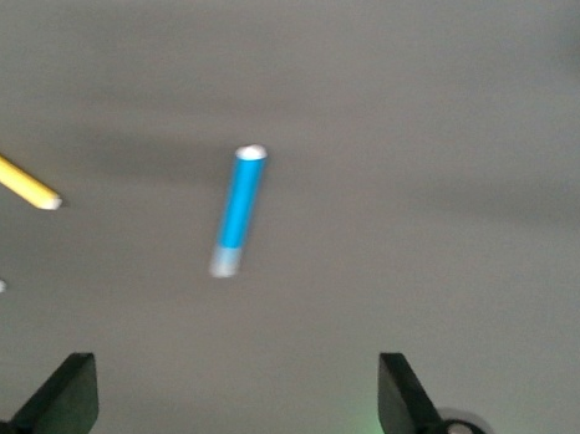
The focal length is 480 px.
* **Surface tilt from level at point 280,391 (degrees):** 0
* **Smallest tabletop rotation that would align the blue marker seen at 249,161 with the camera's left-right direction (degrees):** 75
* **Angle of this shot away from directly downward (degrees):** 36
